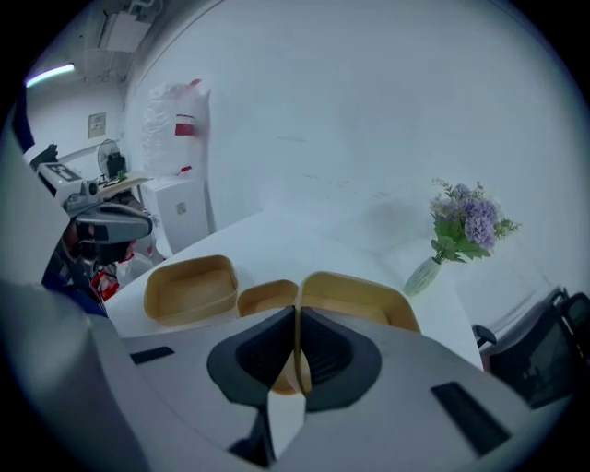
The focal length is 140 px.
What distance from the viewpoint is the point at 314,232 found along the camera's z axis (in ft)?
1.73

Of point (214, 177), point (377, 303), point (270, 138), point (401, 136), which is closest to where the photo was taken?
point (377, 303)

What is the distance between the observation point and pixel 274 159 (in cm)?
48.5

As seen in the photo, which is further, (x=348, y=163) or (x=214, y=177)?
(x=214, y=177)

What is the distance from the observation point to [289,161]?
467 millimetres

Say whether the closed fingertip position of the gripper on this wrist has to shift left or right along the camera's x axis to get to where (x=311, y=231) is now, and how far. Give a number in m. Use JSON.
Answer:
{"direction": "right", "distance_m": 0.058}

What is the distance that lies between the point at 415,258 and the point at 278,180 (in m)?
0.60

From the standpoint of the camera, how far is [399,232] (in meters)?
0.41

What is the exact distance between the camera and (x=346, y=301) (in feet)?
0.49

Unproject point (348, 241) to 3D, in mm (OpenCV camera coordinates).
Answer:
(194, 7, 507)

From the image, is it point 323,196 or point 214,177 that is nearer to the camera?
point 323,196

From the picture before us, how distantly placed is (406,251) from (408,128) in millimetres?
400

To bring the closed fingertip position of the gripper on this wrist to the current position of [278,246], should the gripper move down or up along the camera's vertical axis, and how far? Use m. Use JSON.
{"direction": "up", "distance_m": 0.031}

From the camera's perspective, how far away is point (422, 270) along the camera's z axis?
0.29 metres

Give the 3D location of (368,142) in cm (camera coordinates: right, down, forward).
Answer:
(21.1, -29.1, 34.0)

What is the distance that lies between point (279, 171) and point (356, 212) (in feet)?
1.05

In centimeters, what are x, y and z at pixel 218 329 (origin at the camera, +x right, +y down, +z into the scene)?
(-4.4, 5.1, 6.4)

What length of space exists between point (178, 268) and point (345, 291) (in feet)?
1.02

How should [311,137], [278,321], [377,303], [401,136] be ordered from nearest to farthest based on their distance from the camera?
1. [278,321]
2. [377,303]
3. [401,136]
4. [311,137]

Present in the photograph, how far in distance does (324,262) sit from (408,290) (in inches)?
10.45

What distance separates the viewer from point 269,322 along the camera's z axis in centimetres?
8.2

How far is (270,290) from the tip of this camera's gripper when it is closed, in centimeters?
15.6

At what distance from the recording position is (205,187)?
699 mm

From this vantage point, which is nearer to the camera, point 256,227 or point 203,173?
point 256,227

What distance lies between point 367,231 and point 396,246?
0.12 m

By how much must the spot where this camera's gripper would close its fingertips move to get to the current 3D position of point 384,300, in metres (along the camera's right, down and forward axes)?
(0.119, 0.026, 0.046)

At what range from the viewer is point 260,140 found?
1.543ft
